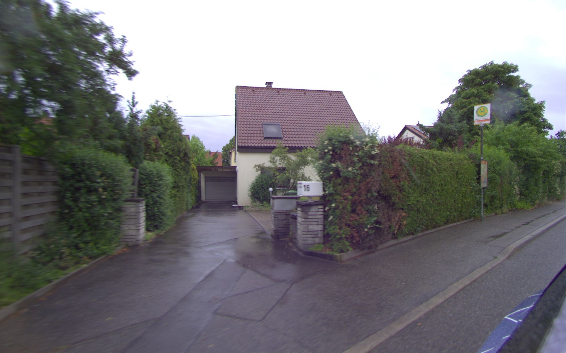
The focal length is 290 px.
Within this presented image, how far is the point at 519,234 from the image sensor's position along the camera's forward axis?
6.99m

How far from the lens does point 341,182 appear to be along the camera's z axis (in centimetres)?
530

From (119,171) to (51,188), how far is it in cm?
132

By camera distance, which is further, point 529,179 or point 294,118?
point 294,118

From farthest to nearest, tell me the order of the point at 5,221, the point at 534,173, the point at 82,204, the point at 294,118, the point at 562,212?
the point at 294,118, the point at 534,173, the point at 562,212, the point at 82,204, the point at 5,221

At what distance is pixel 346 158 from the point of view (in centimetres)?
526

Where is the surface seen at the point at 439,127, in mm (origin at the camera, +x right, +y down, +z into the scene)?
(7645, -2107, 13916)

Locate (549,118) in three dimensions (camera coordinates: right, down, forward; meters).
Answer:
(22.85, -4.45, 24.71)

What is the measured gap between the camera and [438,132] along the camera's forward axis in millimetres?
14253

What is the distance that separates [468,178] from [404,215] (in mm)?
3763

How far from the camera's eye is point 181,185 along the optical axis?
13592 millimetres

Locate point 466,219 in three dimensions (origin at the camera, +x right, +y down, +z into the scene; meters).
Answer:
(5.80, 1.38, 9.06)

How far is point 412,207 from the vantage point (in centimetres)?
635

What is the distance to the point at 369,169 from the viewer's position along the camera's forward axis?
17.5 feet

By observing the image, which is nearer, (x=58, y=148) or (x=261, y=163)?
(x=58, y=148)

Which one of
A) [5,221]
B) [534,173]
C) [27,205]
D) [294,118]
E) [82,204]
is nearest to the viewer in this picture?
[5,221]

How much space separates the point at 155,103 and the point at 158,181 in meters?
6.66

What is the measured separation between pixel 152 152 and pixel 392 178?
8.22 meters

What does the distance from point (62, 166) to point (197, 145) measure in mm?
27641

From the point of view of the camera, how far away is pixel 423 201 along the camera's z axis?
259 inches

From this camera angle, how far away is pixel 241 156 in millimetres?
18360

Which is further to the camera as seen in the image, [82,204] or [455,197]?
[455,197]

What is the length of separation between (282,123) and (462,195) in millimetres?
13621
